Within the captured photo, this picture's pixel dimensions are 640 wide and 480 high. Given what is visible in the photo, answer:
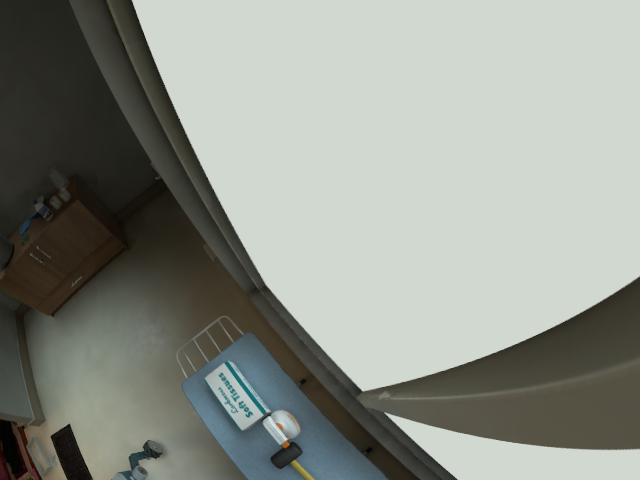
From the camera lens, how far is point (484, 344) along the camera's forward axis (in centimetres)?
12.3

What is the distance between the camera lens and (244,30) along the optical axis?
11.6 centimetres

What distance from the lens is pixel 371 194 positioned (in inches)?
5.08

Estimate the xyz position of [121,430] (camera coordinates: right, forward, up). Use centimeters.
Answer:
(-151.4, 147.2, -145.3)

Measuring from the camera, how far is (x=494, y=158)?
0.066m

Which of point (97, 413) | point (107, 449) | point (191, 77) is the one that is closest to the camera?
point (191, 77)

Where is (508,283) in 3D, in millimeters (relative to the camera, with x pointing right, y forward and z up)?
(69, 88, -16)

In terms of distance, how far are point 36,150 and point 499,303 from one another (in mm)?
2785

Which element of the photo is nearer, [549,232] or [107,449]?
[549,232]

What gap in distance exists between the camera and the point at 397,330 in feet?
0.704

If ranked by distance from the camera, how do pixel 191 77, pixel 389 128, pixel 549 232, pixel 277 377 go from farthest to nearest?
pixel 277 377
pixel 191 77
pixel 389 128
pixel 549 232

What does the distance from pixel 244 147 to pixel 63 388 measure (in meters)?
2.988

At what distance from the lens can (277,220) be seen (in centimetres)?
29.8

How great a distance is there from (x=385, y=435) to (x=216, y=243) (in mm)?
805

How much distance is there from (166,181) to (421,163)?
1.861 feet

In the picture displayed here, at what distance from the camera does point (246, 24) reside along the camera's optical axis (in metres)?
0.111

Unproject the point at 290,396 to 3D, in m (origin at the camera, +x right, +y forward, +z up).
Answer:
(-0.103, 0.895, -0.546)

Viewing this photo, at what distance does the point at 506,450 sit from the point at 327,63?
12.82 inches

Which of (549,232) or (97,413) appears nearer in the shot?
(549,232)

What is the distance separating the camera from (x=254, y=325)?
1.917 metres

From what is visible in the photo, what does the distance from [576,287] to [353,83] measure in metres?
0.101

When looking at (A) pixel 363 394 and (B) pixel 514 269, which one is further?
(A) pixel 363 394

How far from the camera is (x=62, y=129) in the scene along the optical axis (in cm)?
150.8
